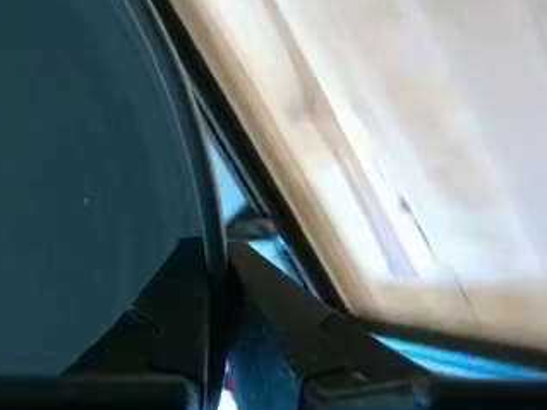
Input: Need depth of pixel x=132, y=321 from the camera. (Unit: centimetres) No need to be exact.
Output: 7
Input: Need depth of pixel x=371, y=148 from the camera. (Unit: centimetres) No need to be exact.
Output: 38
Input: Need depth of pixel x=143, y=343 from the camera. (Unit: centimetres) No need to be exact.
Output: 6
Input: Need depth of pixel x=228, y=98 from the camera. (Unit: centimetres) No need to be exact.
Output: 44
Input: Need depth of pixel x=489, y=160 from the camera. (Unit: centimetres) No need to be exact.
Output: 33
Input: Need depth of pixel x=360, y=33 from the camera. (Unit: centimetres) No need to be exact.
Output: 33
